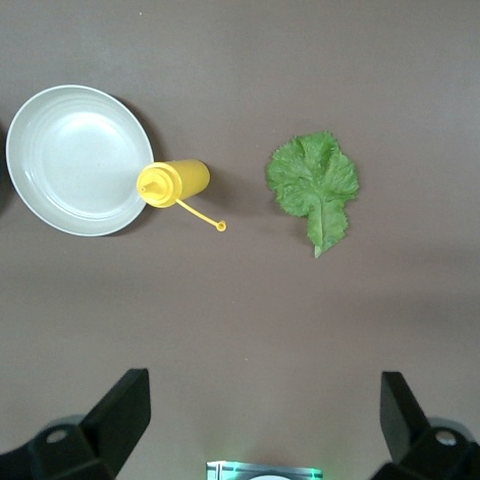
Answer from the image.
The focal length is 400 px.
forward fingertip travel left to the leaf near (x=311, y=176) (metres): 0.37
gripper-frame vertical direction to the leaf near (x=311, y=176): up
